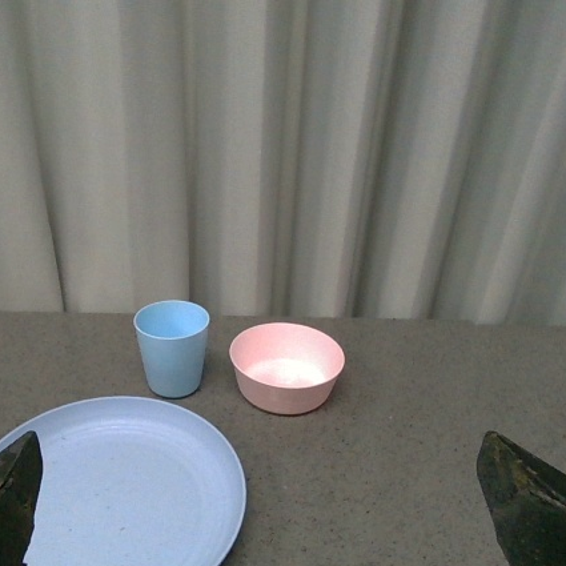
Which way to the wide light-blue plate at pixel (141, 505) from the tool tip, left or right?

Left

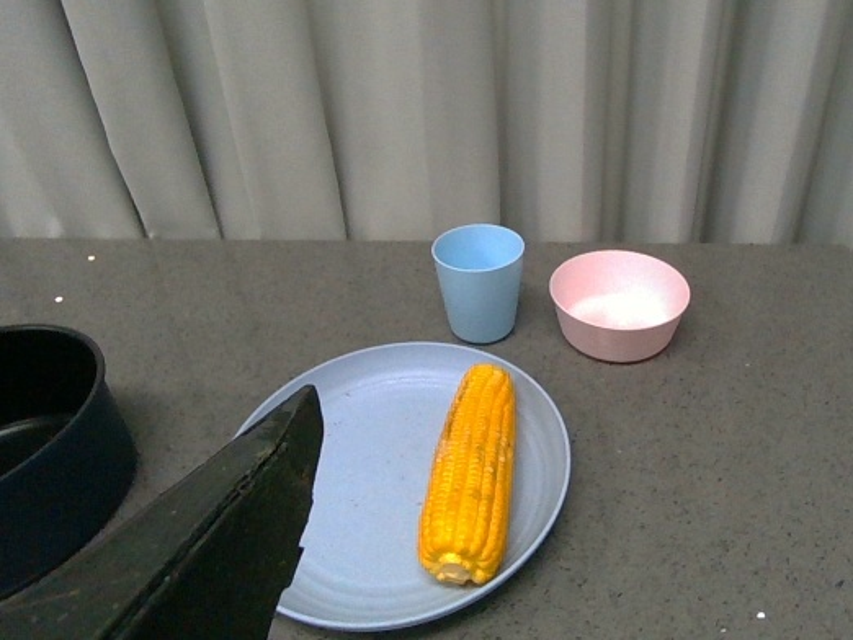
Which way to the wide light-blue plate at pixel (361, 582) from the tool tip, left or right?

Left

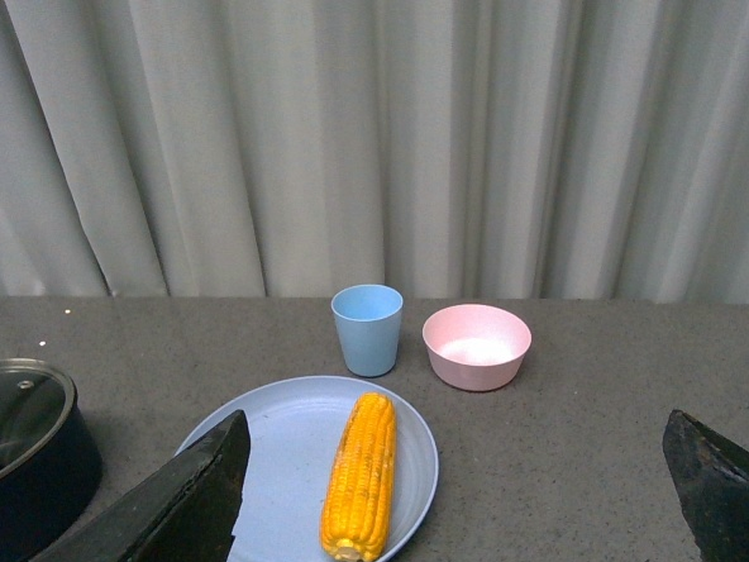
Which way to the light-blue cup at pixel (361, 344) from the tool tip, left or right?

Left

